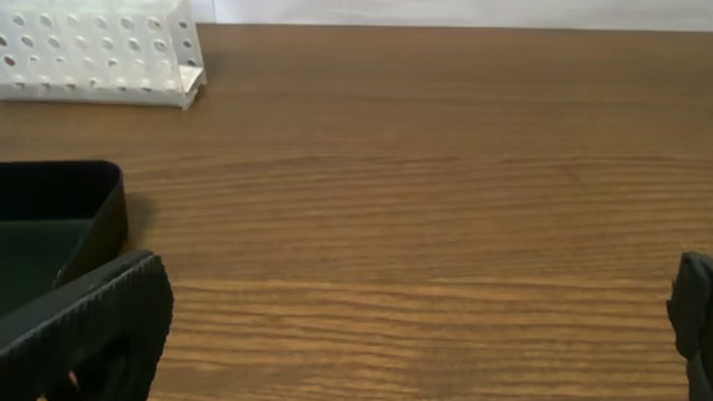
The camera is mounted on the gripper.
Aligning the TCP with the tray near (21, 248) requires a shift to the left.
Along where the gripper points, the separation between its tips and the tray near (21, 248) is seventeen centimetres.
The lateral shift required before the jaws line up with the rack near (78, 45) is twenty-nine centimetres left.
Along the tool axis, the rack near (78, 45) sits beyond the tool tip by thirty-three centimetres.
